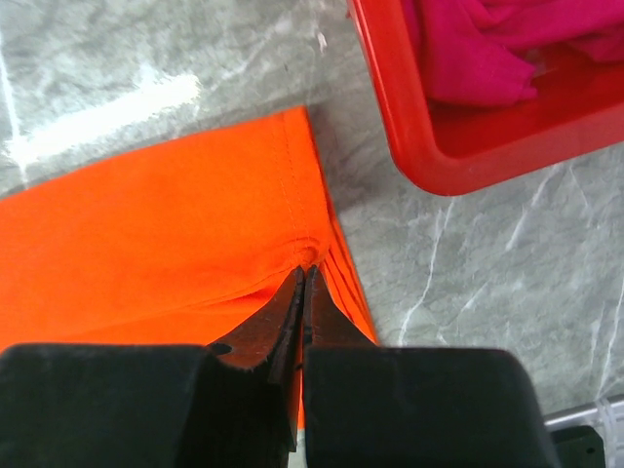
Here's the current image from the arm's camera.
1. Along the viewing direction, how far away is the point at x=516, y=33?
163 mm
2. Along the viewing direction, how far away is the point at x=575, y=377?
262 mm
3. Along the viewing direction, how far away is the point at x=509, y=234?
224 mm
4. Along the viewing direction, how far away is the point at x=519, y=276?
234 mm
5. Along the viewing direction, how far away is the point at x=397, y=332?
244 mm
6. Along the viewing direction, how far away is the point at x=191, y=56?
186 mm
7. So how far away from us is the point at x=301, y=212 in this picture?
201 mm
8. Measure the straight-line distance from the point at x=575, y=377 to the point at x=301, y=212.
226 mm
